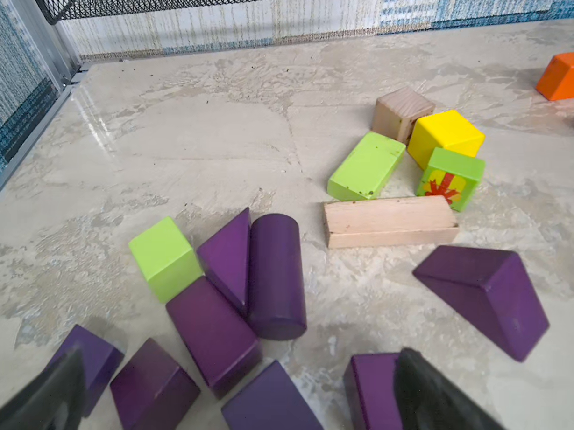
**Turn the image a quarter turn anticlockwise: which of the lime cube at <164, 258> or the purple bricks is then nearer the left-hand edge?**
the lime cube

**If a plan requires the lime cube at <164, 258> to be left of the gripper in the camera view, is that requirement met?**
yes

